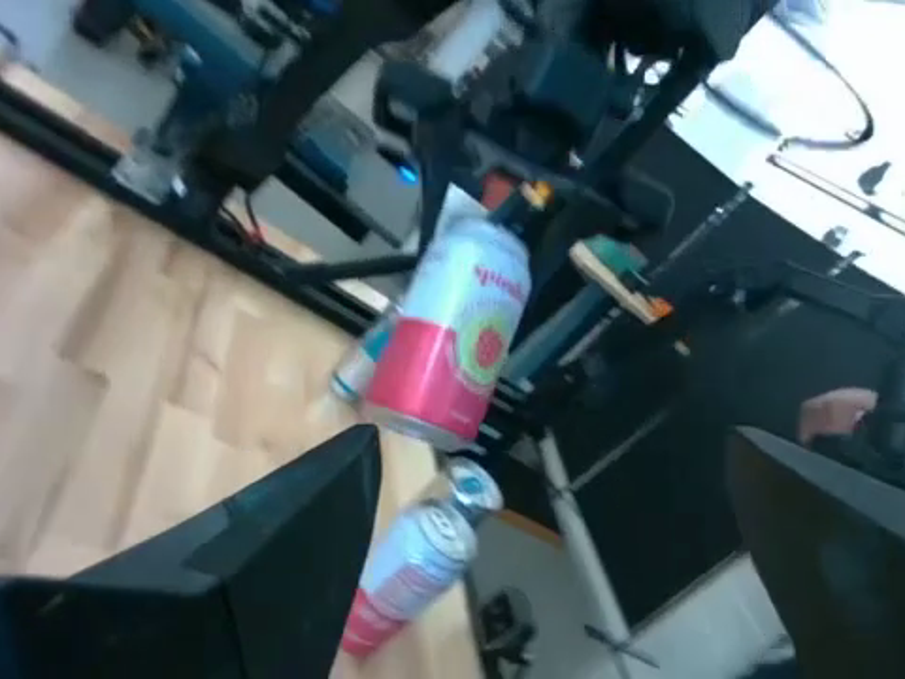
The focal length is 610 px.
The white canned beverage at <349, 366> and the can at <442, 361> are 16.1 in apart.
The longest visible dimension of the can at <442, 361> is 4.9 in.
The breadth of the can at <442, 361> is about 2.4 in.
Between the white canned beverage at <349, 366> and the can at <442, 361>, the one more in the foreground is the can.
